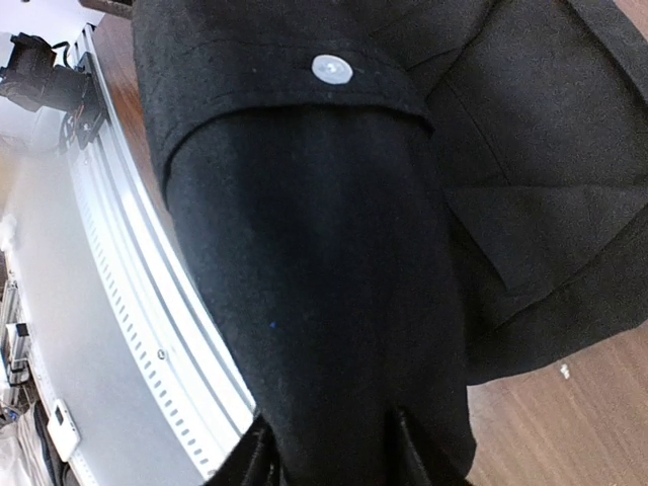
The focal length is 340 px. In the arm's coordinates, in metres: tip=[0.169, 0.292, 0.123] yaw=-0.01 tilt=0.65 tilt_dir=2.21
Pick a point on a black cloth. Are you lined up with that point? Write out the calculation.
Black cloth: at (360, 299)
Where the gripper would land if lowered vertically: (334, 424)
Offset right in the picture: about 0.012 m
Offset up in the picture: about 0.039 m
Picture right, in the arm's axes = (cos(yaw), sin(yaw)) = (cos(-0.01), sin(-0.01)) = (1.000, -0.010)
Picture up, in the arm's axes = (-sin(yaw), cos(yaw)) = (0.010, 1.000)
Move = offset right * picture right + offset up * picture up = 0.012 * (1.000, -0.010) + 0.039 * (0.010, 1.000) = (0.012, 0.039) m
Goal = tip + move = (0.169, 0.292) + (0.012, 0.039) = (0.181, 0.331) m
Distance to move = sqrt(0.012^2 + 0.039^2) = 0.041 m
Lined up (within 0.02 m)? 0.041 >= 0.02, so no
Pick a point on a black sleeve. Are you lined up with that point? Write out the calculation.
Black sleeve: at (307, 213)
Where the gripper would land if lowered vertically: (334, 424)
Offset right in the picture: about 0.003 m
Offset up in the picture: about 0.060 m
Picture right, in the arm's axes = (cos(yaw), sin(yaw)) = (cos(-0.01), sin(-0.01)) = (1.000, -0.010)
Picture up, in the arm's axes = (-sin(yaw), cos(yaw)) = (0.010, 1.000)
Move = offset right * picture right + offset up * picture up = 0.003 * (1.000, -0.010) + 0.060 * (0.010, 1.000) = (0.004, 0.060) m
Goal = tip + move = (0.169, 0.292) + (0.004, 0.060) = (0.173, 0.352) m
Distance to move = sqrt(0.004^2 + 0.060^2) = 0.060 m
Lined up (within 0.02 m)? 0.060 >= 0.02, so no
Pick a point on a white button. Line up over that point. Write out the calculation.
White button: at (331, 70)
Where the gripper would land if lowered vertically: (334, 424)
Offset right in the picture: about 0.004 m
Offset up in the picture: about 0.105 m
Picture right, in the arm's axes = (cos(yaw), sin(yaw)) = (cos(-0.01), sin(-0.01)) = (1.000, -0.010)
Picture up, in the arm's axes = (-sin(yaw), cos(yaw)) = (0.010, 1.000)
Move = offset right * picture right + offset up * picture up = 0.004 * (1.000, -0.010) + 0.105 * (0.010, 1.000) = (0.005, 0.105) m
Goal = tip + move = (0.169, 0.292) + (0.005, 0.105) = (0.174, 0.397) m
Distance to move = sqrt(0.005^2 + 0.105^2) = 0.105 m
Lined up before moving (within 0.02 m)? 0.105 >= 0.02, so no
